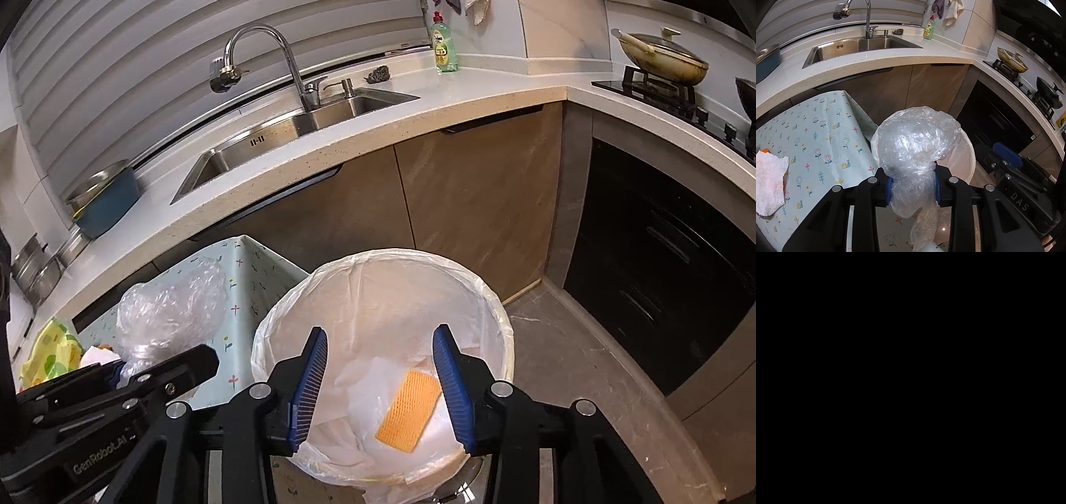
i need the depth for the point at (959, 45)
Use a full sentence.
In camera coordinates, the point at (959, 45) has a depth of 70.9 centimetres.

How far is the point at (959, 45) to the crumpled plastic bag at pixel (917, 142)? Use a full sentence.
The estimated distance from the crumpled plastic bag at pixel (917, 142) to the point at (959, 45) is 92.8 centimetres.

How far does the point at (962, 149) lie from the point of view of this shot? Use a full sentence.
The scene depth at the point at (962, 149) is 32.0 centimetres.

If I'm looking through this camera, how far away is the crumpled plastic bag at pixel (917, 142)? Use a full sentence.
The range from the camera to the crumpled plastic bag at pixel (917, 142) is 10.0 centimetres.

